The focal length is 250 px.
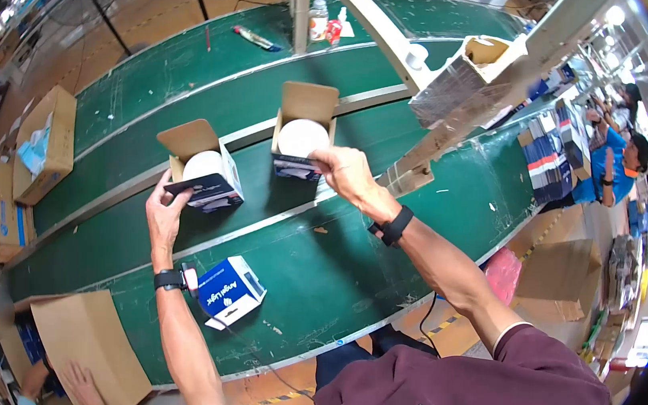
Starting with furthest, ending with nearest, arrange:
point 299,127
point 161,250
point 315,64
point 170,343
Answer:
1. point 315,64
2. point 299,127
3. point 161,250
4. point 170,343

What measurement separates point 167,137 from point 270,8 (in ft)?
2.669

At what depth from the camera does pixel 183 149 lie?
448 millimetres

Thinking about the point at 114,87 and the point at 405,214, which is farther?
the point at 114,87

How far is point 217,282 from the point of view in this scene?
18.94 inches

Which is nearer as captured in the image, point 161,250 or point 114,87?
point 161,250

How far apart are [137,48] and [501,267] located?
10.135ft

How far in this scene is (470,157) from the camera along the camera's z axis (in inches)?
30.78

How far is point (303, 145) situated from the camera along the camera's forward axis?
22.96 inches

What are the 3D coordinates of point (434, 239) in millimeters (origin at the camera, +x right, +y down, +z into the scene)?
(175, 59, 360)

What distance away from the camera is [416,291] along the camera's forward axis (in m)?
0.674

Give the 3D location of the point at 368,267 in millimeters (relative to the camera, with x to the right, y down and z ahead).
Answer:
(127, 185, 672)

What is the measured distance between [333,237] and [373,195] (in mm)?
304

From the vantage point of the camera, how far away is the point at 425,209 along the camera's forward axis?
72.9 centimetres

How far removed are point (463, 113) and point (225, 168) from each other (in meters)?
0.500

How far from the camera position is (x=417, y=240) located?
1.199 ft

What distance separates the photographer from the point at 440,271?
34.6 cm

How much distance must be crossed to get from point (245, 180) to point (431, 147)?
50.7 centimetres

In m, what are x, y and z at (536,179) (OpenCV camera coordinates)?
(0.957, -0.089, 0.790)

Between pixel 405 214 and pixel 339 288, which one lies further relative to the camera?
pixel 339 288

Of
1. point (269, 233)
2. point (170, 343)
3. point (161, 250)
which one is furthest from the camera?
point (269, 233)

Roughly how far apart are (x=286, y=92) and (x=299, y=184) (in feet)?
0.908

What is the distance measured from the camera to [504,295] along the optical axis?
96.4 cm
